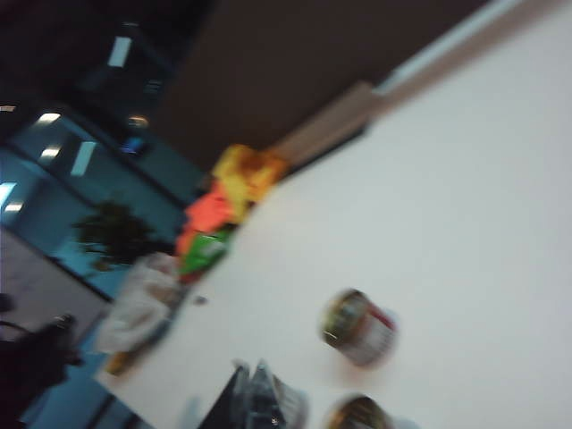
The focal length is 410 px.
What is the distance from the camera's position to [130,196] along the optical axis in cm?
360.7

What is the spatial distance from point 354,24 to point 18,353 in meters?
0.668

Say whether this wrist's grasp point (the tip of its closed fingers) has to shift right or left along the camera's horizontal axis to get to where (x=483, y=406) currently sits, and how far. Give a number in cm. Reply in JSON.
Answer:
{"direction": "right", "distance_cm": 12.4}

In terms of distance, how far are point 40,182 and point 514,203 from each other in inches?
149.13

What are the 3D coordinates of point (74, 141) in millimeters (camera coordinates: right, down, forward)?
(-1850, -611, 3492)

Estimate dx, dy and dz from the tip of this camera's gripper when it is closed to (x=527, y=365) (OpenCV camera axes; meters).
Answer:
(0.148, 0.053, 0.145)

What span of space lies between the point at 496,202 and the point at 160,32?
4.181 m

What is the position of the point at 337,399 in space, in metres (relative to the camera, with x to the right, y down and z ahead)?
(0.039, 0.159, 0.347)

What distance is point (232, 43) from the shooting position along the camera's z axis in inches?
33.18

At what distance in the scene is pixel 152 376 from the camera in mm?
767

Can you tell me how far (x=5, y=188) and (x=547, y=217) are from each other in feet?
12.727

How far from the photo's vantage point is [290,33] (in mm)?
767

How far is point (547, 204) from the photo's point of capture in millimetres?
307

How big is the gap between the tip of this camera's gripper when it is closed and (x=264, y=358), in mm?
415

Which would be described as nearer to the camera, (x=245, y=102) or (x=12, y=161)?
(x=245, y=102)

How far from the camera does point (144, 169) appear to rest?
3.675 metres

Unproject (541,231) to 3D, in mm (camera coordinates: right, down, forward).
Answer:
(181, 14, 295)

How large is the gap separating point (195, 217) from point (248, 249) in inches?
10.55

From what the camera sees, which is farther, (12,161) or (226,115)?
(12,161)

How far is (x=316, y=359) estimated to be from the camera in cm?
40.6

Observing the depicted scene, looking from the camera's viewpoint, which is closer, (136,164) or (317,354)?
(317,354)

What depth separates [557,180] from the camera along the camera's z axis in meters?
0.315

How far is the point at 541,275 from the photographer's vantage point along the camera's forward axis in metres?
0.272

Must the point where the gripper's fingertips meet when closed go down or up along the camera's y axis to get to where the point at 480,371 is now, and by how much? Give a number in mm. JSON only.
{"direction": "down", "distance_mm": 64}

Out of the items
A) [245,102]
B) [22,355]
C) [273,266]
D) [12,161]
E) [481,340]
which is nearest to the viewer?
[481,340]

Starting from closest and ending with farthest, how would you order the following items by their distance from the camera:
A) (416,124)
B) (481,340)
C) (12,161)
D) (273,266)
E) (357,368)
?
(481,340) → (357,368) → (416,124) → (273,266) → (12,161)

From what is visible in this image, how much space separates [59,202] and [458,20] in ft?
11.613
